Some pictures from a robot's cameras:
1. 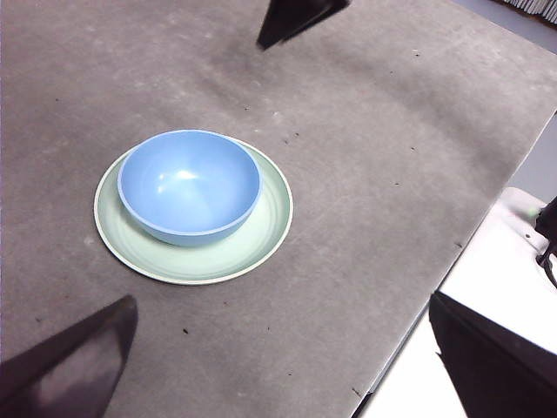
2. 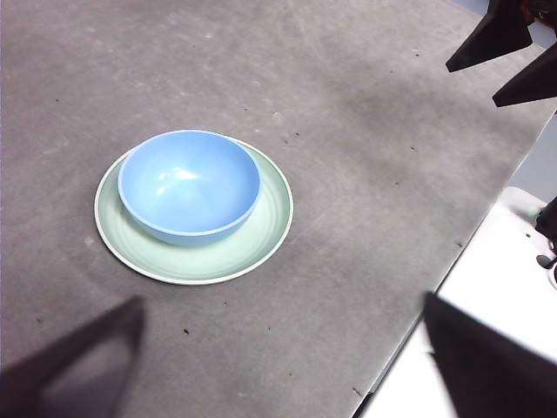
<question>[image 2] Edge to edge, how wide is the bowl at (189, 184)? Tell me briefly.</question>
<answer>Probably around 13.6 cm.</answer>
